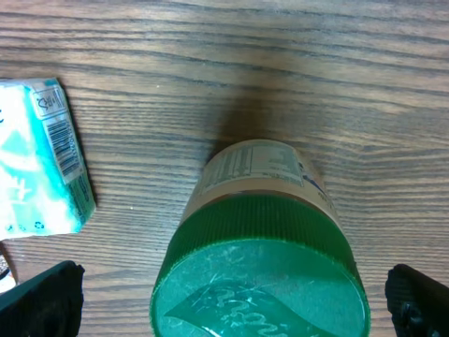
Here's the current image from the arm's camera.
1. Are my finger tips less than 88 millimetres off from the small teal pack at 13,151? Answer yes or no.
No.
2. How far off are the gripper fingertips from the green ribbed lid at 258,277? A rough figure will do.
Roughly 2 centimetres.
